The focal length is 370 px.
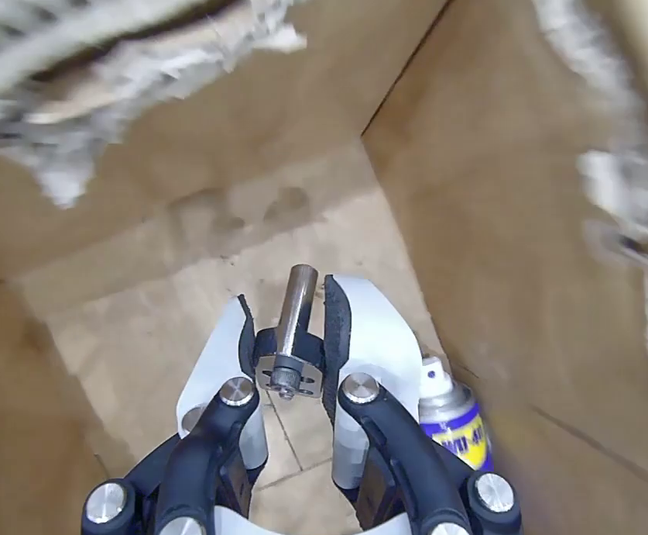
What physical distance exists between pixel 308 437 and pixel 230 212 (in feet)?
0.47

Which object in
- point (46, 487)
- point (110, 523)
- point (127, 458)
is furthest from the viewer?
point (127, 458)

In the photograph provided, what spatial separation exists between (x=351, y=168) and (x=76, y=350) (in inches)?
7.29

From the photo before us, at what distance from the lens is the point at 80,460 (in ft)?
0.65

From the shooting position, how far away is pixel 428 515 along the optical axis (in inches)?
2.47

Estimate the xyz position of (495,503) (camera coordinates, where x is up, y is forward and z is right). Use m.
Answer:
(-0.045, 0.066, 0.032)

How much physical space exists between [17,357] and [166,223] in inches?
4.06

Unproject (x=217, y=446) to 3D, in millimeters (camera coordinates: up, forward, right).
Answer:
(-37, 73, -22)

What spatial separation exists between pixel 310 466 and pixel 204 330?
107 millimetres

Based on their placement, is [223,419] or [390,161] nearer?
[223,419]

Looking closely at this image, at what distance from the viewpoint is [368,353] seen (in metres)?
0.10

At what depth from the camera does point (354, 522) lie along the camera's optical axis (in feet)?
0.74

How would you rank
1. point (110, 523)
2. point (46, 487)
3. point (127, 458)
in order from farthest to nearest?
1. point (127, 458)
2. point (46, 487)
3. point (110, 523)

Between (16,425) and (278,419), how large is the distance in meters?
0.13

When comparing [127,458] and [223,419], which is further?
[127,458]

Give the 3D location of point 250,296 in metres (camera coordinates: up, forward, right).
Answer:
(-0.018, 0.215, -0.046)

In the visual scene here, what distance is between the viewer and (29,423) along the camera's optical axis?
0.593 ft

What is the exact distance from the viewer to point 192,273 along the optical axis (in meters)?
0.21

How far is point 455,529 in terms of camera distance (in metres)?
0.06

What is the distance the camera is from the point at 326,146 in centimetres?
20.3

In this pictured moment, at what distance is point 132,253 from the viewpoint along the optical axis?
8.17 inches

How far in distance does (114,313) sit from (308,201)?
12.4cm

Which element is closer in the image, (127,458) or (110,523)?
(110,523)
